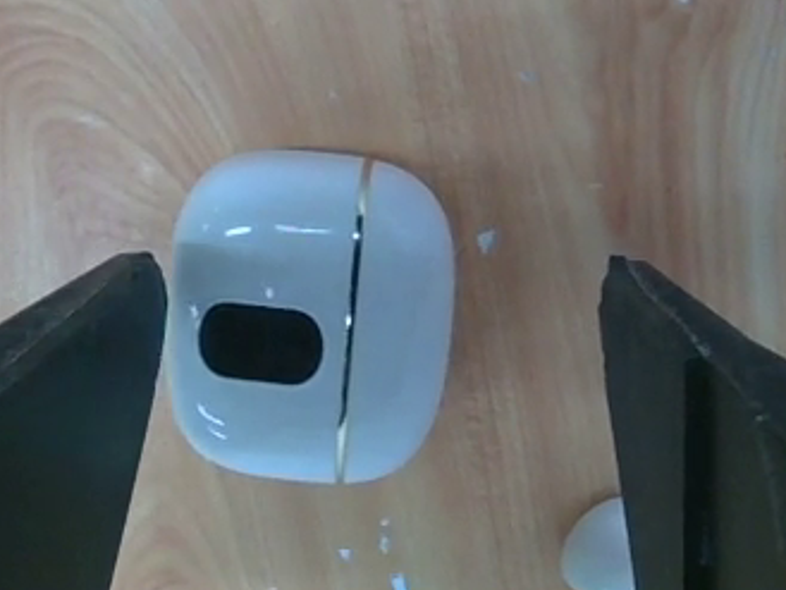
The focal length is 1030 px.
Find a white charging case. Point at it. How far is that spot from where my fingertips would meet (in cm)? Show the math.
Where the fingertips would meet: at (369, 285), depth ≈ 14.9 cm
White charging case: at (311, 292), depth ≈ 15.2 cm
Ahead = object depth - fingertip depth = 15.2 - 14.9 = 0.3 cm
Right of the fingertips ≈ -0.9 cm
Down from the fingertips ≈ 0.1 cm
Distance = √(ahead² + right² + down²) = √(0.3² + (-0.9)² + 0.1²) = 1.0 cm
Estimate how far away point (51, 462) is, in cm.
10.6
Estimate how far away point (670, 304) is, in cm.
12.0
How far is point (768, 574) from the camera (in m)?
0.075
